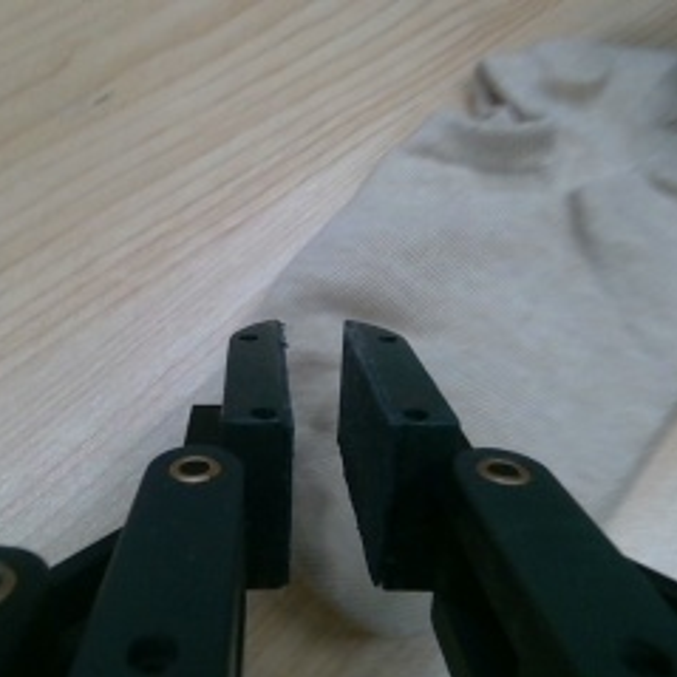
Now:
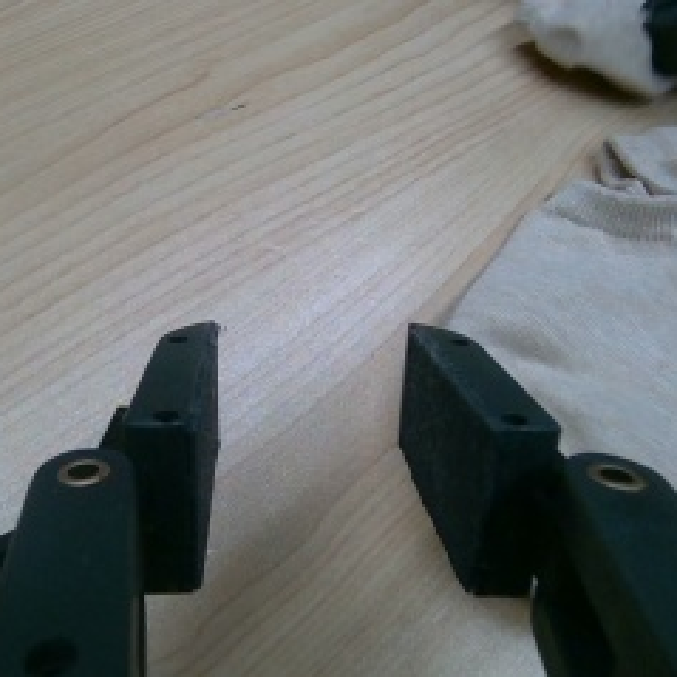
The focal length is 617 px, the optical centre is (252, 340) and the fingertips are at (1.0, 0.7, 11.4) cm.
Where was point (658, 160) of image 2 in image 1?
[534, 80]
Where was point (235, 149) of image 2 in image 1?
[93, 153]
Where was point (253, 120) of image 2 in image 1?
[119, 115]
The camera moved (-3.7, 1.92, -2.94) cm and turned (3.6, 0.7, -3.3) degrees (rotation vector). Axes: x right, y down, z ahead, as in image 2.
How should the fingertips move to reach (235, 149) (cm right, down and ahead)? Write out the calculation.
Match in image 1: (93, 153)
Lens distortion: small
Corrected for the turn = (93, 153) rotated by (-3.6, -0.7, 3.3) degrees = (98, 185)
Disparity in x = 98 − 235 = -137 px
Pixels from centre = 98 − 252 = -154 px
Depth = (focal length × move right − pixels from centre × move ahead) / disparity = (617 × (-3.7) − (-154) × (-2.94)) / (-137) = (-2282.9 − 452.76) / (-137) = -2735.66 / (-137) = 20.0 cm
Right of the camera = (x − centre x) × depth / focal length = (235 − 252) × 20.0 / 617 = -0.6 cm
Down from the camera = (y − centre y) × depth / focal length = (149 − 340) × 20.0 / 617 = -6.2 cm
Offset = (right, down, depth) − fingertips = (-0.6, -6.2, 20.0) − (1.0, 0.7, 11.4) = (-1.6, -6.9, 8.6) cm
Between the fingers? no
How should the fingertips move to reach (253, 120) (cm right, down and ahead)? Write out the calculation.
Match in image 1: (119, 115)
Lens distortion: small
Corrected for the turn = (119, 115) rotated by (-3.6, -0.7, 3.3) degrees = (126, 150)
Disparity in x = 126 − 253 = -127 px
Pixels from centre = 126 − 252 = -126 px
Depth = (focal length × move right − pixels from centre × move ahead) / disparity = (617 × (-3.7) − (-126) × (-2.94)) / (-127) = (-2282.9 − 370.44) / (-127) = -2653.34 / (-127) = 20.9 cm
Right of the camera = (x − centre x) × depth / focal length = (253 − 252) × 20.9 / 617 = 0.0 cm
Down from the camera = (y − centre y) × depth / focal length = (120 − 340) × 20.9 / 617 = -7.5 cm
Offset = (right, down, depth) − fingertips = (0.0, -7.5, 20.9) − (1.0, 0.7, 11.4) = (-1.0, -8.2, 9.5) cm
Between the fingers? no
